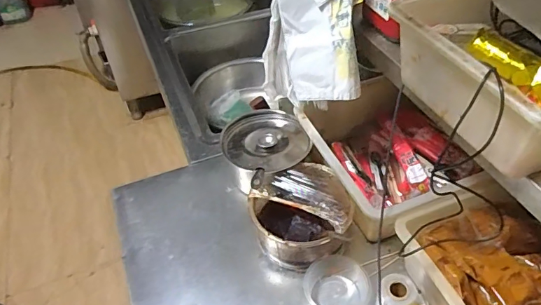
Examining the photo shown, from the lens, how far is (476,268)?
0.60m

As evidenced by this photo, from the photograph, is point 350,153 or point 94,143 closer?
point 350,153

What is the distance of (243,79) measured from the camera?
143.8cm

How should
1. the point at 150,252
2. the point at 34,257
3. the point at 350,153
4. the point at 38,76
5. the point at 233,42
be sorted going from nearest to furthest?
the point at 150,252 → the point at 350,153 → the point at 233,42 → the point at 34,257 → the point at 38,76

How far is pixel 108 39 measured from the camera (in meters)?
1.98

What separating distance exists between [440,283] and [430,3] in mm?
387

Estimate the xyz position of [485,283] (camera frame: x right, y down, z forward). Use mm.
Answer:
(302, 183, 585)

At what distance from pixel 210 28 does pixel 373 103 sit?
694mm

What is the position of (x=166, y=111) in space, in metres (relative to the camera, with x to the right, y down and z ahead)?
(-0.546, -0.214, 2.271)

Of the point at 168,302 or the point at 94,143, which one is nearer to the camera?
the point at 168,302

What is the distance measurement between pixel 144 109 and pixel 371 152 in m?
1.61

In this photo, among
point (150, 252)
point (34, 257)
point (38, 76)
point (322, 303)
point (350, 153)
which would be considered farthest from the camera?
point (38, 76)

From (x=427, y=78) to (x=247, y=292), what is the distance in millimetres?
444

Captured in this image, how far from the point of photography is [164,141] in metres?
2.19

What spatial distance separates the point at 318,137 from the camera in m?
0.81

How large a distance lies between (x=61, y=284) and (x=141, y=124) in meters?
0.93

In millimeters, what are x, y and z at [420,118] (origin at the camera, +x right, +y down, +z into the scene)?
(321, -73, 895)

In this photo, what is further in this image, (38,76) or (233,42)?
(38,76)

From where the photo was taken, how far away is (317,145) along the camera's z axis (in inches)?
31.31

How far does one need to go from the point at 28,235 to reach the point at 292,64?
1.44m

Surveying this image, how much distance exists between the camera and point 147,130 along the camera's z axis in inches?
87.14

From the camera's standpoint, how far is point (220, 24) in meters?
1.40

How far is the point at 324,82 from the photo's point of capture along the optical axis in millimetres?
712
